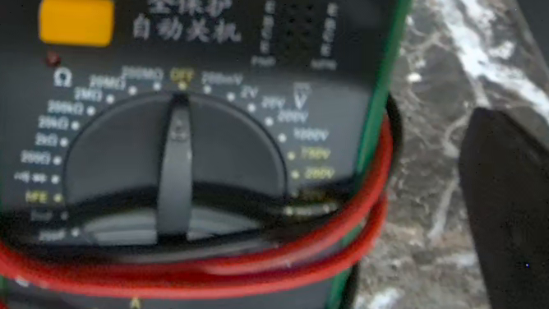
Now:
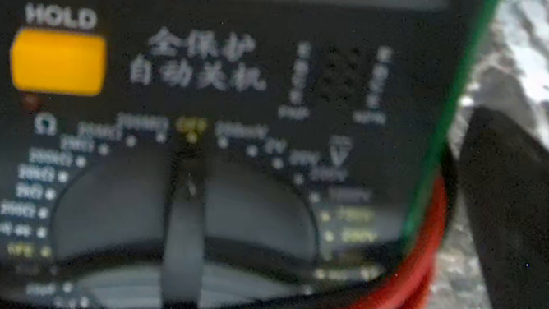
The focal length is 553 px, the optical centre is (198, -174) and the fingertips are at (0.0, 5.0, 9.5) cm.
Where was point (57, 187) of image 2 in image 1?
[70, 135]
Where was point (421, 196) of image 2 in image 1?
[368, 135]
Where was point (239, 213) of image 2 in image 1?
[220, 156]
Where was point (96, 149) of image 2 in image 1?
[104, 98]
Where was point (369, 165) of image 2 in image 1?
[325, 107]
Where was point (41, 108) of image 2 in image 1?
[59, 64]
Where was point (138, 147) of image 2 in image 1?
[138, 95]
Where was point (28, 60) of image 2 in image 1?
[52, 18]
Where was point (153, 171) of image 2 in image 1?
[150, 119]
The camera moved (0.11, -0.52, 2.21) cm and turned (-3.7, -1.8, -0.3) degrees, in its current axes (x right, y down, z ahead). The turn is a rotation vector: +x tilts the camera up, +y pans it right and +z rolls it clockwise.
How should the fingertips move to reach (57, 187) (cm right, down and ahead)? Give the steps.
Same point in image 1: (70, 135)
Lens distortion: small
Without the rotation = (70, 135) rotated by (3.7, 1.8, 0.3) degrees = (91, 87)
Shift in y = 87 - 187 = -100 px
Pixels from centre = 87 - (-174) = 261 px
Depth = (focal length × move down - pixels from centre × move ahead) / shift = (553 × (-0.52) - 261 × 2.21) / (-100) = (-287.56 - 576.81) / (-100) = -864.37 / (-100) = 8.6 cm
Right of the camera ≈ -2.2 cm
Down from the camera ≈ 5.3 cm
Offset = (right, down, depth) - fingertips = (-2.2, 5.3, 8.6) - (0.0, 5.0, 9.5) = (-2.2, 0.3, -0.9) cm
Between the fingers? maybe
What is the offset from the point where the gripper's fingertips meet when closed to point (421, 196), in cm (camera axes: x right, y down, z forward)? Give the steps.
Same point in image 1: (368, 135)
Lens distortion: small
Without the rotation = (368, 135) rotated by (3.7, 1.8, 0.3) degrees = (380, 93)
Shift in y = 93 - 196 = -103 px
Pixels from centre = 93 - (-174) = 267 px
Depth = (focal length × move down - pixels from centre × move ahead) / shift = (553 × (-0.52) - 267 × 2.21) / (-103) = (-287.56 - 590.07) / (-103) = -877.63 / (-103) = 8.5 cm
Right of the camera ≈ 3.4 cm
Down from the camera ≈ 5.3 cm
Offset = (right, down, depth) - fingertips = (3.4, 5.3, 8.5) - (0.0, 5.0, 9.5) = (3.4, 0.3, -1.0) cm
Between the fingers? maybe
